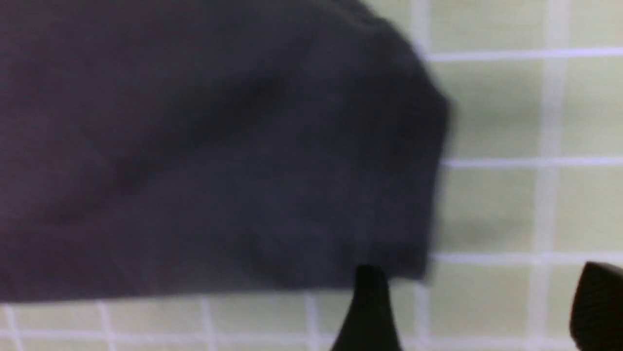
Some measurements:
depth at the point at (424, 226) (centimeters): 17.1
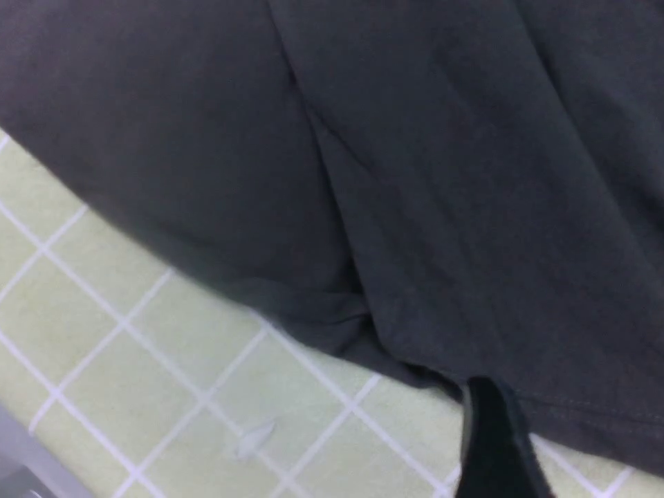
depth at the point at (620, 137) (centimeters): 25.5
